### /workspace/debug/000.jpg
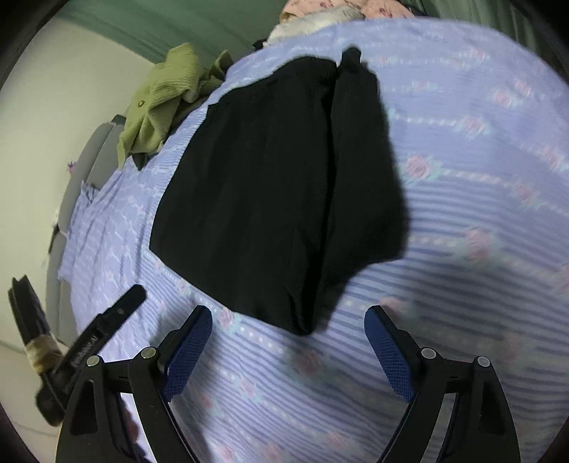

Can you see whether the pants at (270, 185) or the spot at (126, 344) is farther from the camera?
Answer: The spot at (126, 344)
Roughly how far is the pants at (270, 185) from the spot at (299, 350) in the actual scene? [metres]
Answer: Approx. 0.125 meters
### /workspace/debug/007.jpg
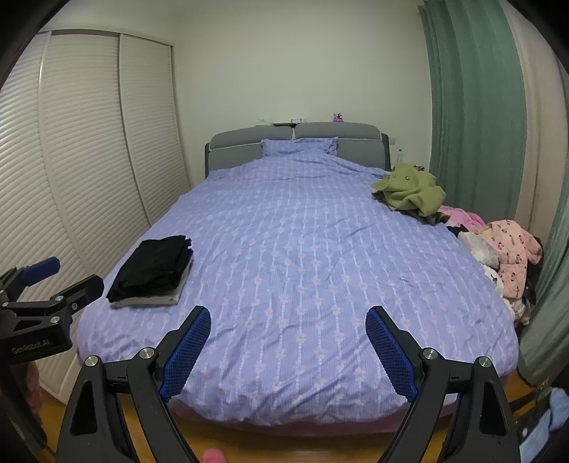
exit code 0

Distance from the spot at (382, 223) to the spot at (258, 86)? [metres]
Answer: Approx. 1.977 meters
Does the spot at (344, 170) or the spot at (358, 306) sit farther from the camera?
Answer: The spot at (344, 170)
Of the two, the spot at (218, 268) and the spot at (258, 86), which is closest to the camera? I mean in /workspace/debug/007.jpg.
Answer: The spot at (218, 268)
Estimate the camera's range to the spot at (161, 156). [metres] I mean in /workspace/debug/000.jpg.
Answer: Approx. 0.438 meters
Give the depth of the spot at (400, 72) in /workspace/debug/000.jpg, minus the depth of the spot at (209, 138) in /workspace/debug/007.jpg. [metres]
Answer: -2.068 meters
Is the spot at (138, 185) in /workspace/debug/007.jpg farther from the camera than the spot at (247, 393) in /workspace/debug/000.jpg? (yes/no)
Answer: Yes
